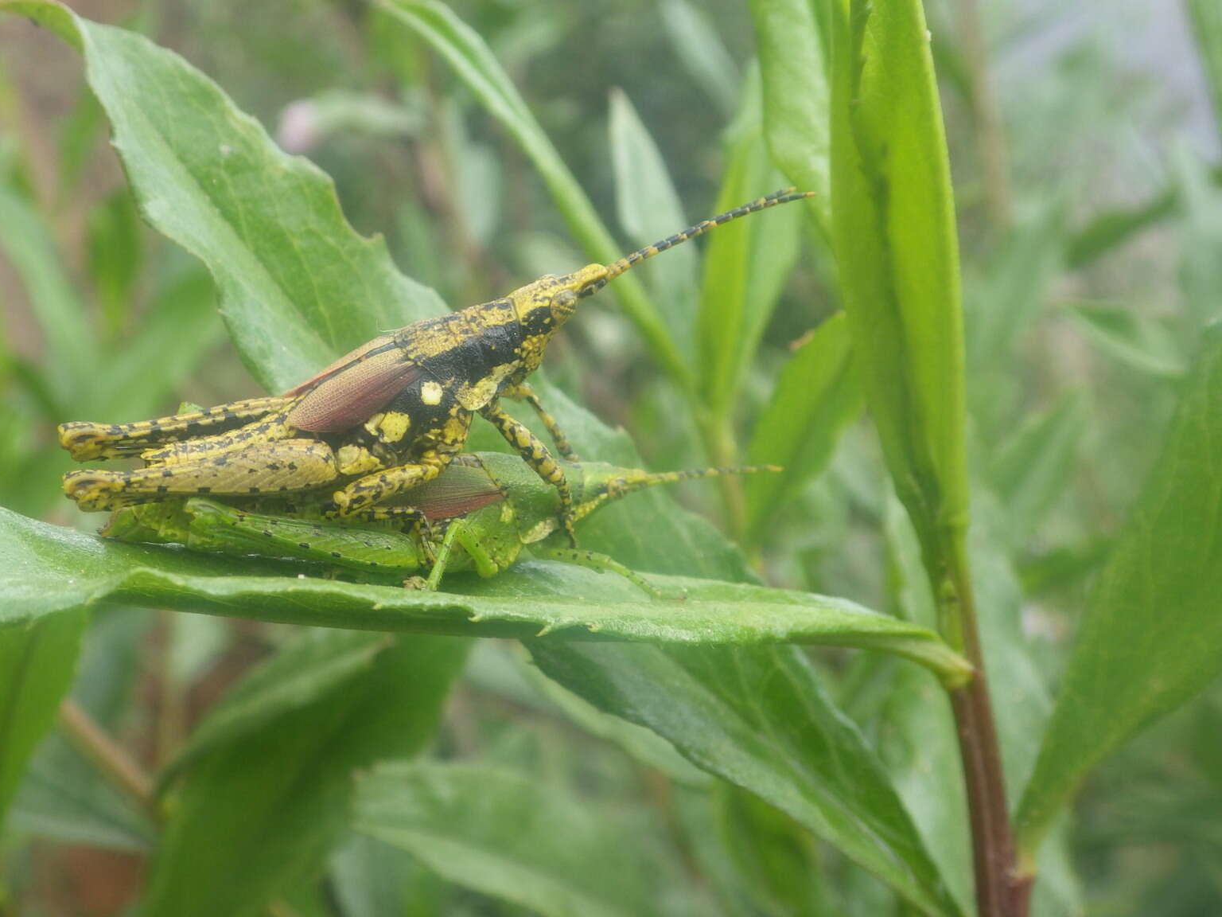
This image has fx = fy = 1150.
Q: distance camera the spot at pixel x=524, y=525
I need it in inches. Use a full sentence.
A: The estimated depth of the spot at pixel x=524, y=525 from the camera is 2.4 inches.
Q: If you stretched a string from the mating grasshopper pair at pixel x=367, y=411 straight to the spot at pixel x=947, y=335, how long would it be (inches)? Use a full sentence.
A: The actual distance between the mating grasshopper pair at pixel x=367, y=411 and the spot at pixel x=947, y=335 is close to 1.1 inches.
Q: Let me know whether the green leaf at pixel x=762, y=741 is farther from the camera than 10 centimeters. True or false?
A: False.
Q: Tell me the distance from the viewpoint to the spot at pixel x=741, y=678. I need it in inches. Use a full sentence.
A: Relative to the camera, the spot at pixel x=741, y=678 sits at a depth of 2.2 inches.
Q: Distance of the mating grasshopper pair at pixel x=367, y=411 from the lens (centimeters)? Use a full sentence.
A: The mating grasshopper pair at pixel x=367, y=411 lies at roughly 6.1 centimeters from the camera.
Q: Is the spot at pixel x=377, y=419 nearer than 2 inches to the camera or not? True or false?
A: False.
